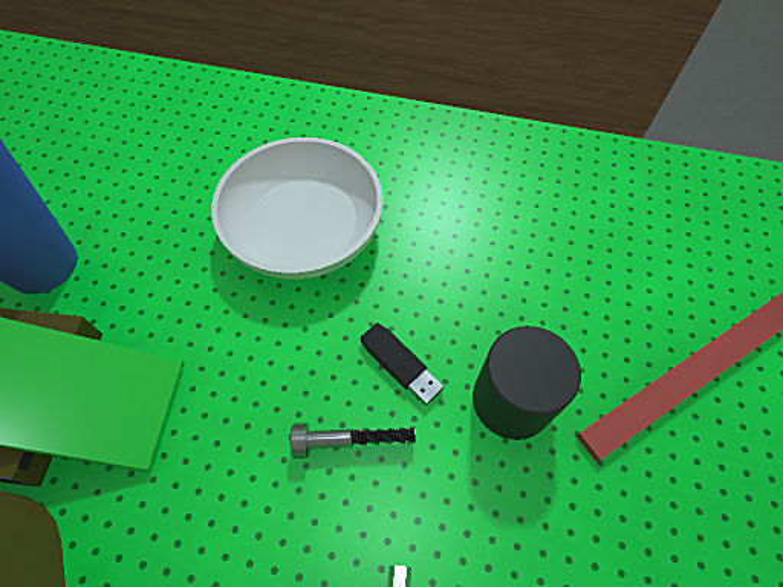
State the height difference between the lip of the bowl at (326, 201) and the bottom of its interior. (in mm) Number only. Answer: 18
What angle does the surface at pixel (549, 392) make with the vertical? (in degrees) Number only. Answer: 90
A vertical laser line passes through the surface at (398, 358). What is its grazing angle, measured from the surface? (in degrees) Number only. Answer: 90
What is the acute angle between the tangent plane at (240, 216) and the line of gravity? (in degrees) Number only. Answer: 54
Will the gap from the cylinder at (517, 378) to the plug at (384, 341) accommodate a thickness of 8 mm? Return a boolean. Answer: True
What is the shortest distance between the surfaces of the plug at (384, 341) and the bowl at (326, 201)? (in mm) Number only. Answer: 34
